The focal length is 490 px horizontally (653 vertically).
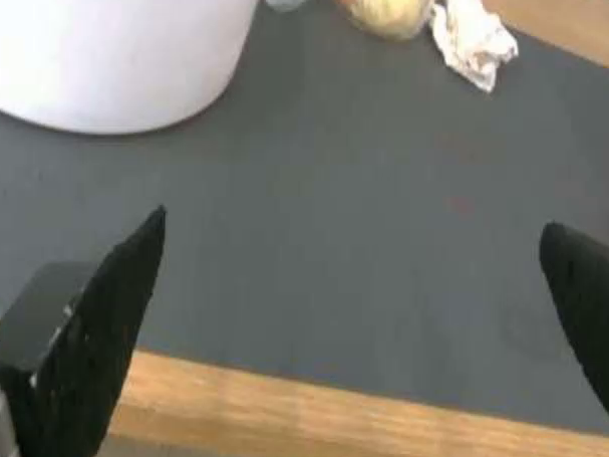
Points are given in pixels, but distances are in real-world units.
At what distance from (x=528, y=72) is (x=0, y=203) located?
0.47 m

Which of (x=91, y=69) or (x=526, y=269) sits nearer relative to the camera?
(x=91, y=69)

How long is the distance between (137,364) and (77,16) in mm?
109

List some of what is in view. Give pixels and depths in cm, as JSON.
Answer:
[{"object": "crumpled tissue", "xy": [476, 37], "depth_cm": 43.2}]

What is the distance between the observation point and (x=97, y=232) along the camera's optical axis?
0.22 metres

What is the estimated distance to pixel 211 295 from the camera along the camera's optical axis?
0.733 ft

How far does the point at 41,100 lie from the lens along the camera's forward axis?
0.23 m

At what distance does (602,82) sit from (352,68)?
345 millimetres

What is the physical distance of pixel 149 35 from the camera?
22.0 cm

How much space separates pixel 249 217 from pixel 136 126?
0.222 feet

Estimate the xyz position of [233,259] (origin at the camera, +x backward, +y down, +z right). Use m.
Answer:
(-0.239, 0.011, -0.034)

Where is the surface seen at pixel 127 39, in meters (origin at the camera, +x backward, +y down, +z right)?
(-0.215, -0.062, -0.077)

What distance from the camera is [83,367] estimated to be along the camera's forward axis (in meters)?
0.09

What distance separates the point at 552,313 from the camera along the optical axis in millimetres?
291

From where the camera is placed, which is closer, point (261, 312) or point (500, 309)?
point (261, 312)

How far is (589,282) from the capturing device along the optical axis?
10.9 cm

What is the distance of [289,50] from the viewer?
1.193 ft

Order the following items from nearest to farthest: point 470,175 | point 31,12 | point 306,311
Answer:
point 31,12 → point 306,311 → point 470,175
